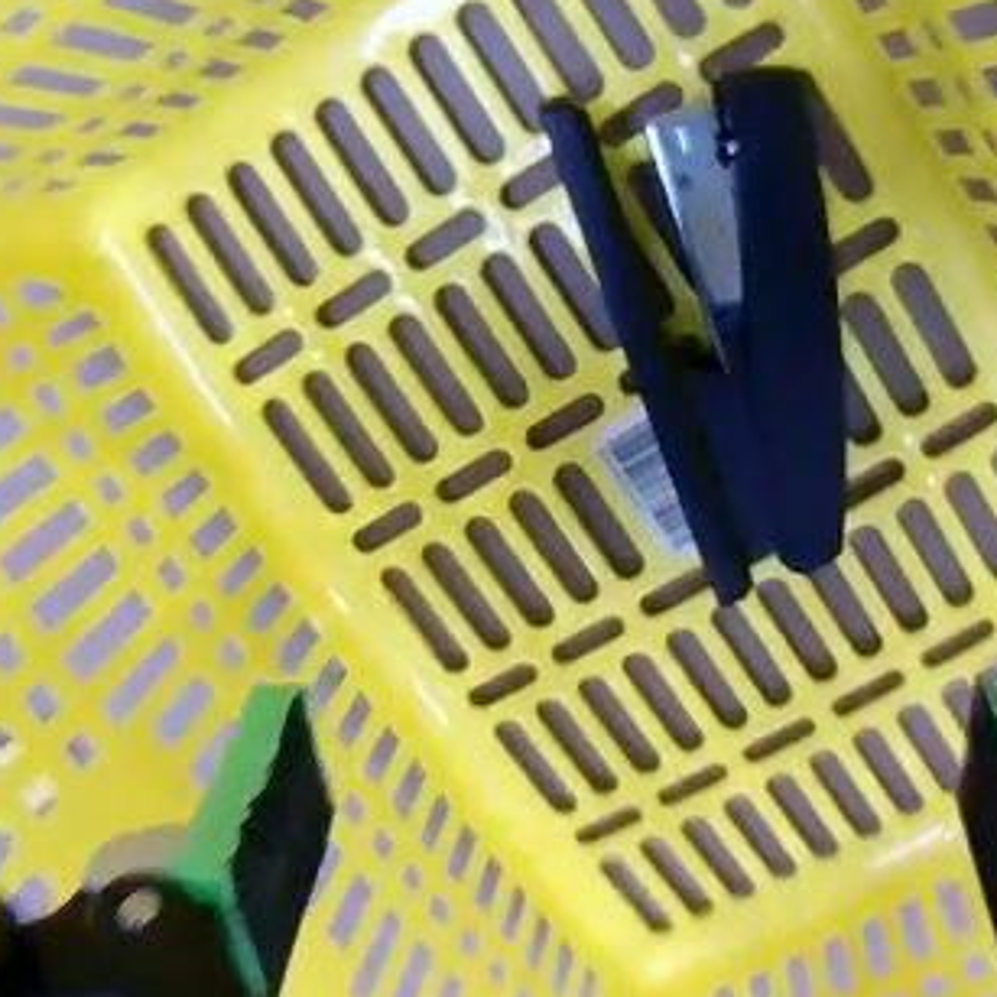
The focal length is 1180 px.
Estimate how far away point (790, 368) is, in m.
0.25
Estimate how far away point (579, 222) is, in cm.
25.9
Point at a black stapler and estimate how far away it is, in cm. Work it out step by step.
Position in the image: (748, 410)
Opposite edges: (678, 112), (749, 564)
Size in pixels = sqrt((749 - 678)^2 + (564 - 112)^2) = 458 px
Physical size: about 10.4 cm
Distance = focal length * physical size / size in pixels = 1180 * 10.4 / 458 = 26.8 cm
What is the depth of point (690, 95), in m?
0.27
